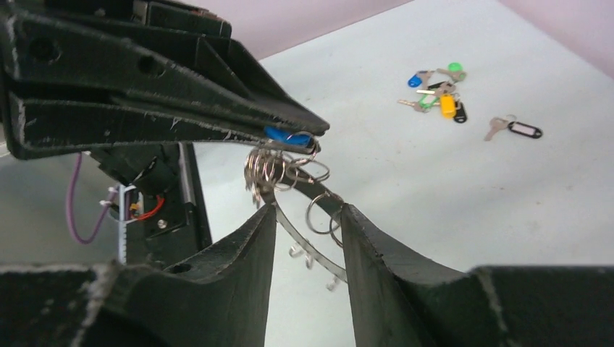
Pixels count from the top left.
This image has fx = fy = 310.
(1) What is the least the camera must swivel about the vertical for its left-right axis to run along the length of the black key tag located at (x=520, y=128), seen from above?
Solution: about 34°
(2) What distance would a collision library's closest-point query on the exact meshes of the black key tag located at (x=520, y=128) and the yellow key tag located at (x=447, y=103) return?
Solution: about 81 millimetres
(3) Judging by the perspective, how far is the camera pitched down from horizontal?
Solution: about 57°
